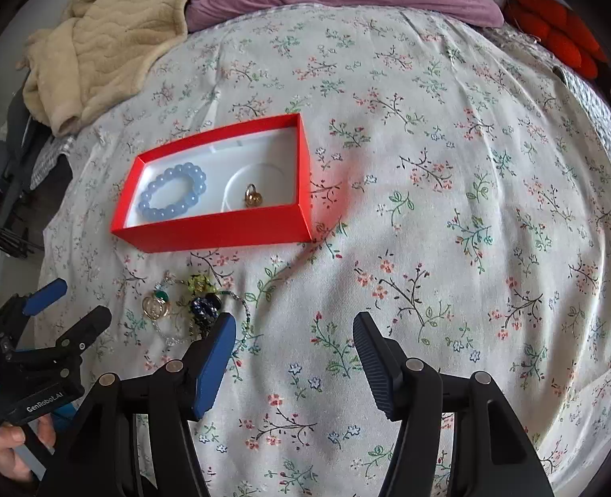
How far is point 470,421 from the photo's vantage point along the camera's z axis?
0.157 feet

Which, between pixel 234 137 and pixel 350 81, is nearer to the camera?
pixel 234 137

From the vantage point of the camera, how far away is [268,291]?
19.6cm

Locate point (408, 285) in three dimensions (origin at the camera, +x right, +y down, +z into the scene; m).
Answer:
(0.079, 0.028, 0.173)

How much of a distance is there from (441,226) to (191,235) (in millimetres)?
209

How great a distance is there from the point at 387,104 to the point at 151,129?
0.343 metres

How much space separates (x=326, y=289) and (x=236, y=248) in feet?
0.281

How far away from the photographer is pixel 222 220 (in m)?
0.167

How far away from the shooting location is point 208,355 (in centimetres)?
7.9

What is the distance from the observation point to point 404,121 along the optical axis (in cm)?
22.6

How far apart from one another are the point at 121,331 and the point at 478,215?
373 mm

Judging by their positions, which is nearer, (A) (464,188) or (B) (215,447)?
(B) (215,447)

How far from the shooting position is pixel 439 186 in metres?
0.197

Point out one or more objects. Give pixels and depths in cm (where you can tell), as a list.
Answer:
- bedsheet (463, 224): 18.2 cm
- beige blanket (103, 52)
- purple pillow (343, 0)
- orange plush (560, 37)
- blue bead bracelet (171, 196)
- red box (208, 233): 18.5 cm

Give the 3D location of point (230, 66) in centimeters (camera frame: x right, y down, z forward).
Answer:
(-11.4, -28.5, 29.3)

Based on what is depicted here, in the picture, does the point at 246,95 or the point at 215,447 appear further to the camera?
the point at 246,95

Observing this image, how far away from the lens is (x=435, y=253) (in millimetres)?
177

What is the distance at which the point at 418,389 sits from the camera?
0.061 meters
